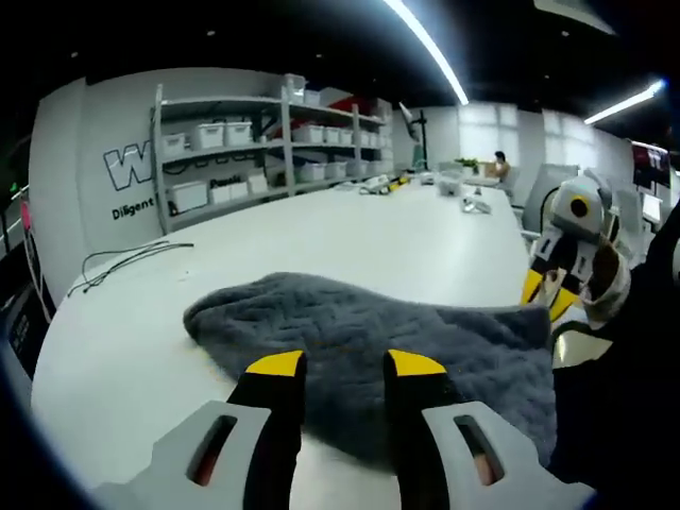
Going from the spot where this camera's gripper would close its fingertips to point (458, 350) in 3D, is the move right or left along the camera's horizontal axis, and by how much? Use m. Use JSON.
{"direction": "right", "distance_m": 0.097}

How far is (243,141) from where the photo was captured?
195.5 centimetres

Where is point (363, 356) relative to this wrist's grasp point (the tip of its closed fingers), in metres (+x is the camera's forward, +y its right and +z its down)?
(0.033, 0.018, 0.026)

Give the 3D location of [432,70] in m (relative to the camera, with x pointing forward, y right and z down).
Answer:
(2.860, 1.628, -3.363)

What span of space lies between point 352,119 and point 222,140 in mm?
2399

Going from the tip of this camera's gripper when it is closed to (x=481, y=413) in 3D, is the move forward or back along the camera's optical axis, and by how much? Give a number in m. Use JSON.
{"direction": "back", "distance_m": 0.072}

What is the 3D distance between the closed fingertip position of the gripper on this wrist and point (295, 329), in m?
0.08

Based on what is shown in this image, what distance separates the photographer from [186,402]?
135 millimetres

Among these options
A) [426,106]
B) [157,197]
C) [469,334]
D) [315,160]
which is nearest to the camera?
[469,334]

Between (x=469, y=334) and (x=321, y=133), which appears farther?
(x=321, y=133)

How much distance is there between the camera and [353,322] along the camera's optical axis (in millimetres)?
194

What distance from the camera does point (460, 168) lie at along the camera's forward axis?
100.67 inches

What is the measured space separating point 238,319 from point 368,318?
0.13m

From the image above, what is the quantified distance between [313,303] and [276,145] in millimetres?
2524

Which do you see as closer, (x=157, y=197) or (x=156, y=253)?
(x=156, y=253)

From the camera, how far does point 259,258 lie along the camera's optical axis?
1.462 feet

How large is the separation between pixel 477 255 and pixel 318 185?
2.78 m

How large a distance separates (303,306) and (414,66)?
4.40 meters

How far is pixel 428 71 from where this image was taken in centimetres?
292.2

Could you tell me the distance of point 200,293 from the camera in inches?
12.56

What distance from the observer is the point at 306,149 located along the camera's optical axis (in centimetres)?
336.0

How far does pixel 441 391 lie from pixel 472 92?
622.9 cm

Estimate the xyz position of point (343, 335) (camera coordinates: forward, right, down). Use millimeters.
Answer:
(177, 0, 66)

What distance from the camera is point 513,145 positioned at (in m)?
3.76

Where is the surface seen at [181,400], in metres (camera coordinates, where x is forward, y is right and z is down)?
(0.135, -0.152, 0.136)

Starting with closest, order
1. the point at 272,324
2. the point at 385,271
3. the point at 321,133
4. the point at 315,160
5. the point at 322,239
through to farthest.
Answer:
1. the point at 272,324
2. the point at 385,271
3. the point at 322,239
4. the point at 321,133
5. the point at 315,160

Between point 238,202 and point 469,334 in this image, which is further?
point 238,202
